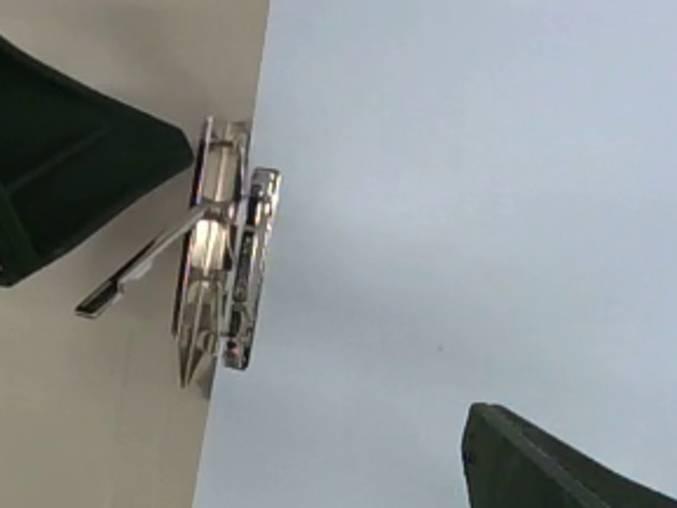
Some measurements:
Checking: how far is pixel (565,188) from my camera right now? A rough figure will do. 11 inches
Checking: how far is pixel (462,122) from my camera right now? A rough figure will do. 12 inches
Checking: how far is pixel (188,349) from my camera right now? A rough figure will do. 13 inches
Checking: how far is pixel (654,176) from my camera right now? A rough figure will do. 11 inches
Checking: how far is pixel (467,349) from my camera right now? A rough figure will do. 11 inches
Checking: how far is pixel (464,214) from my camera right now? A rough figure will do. 12 inches
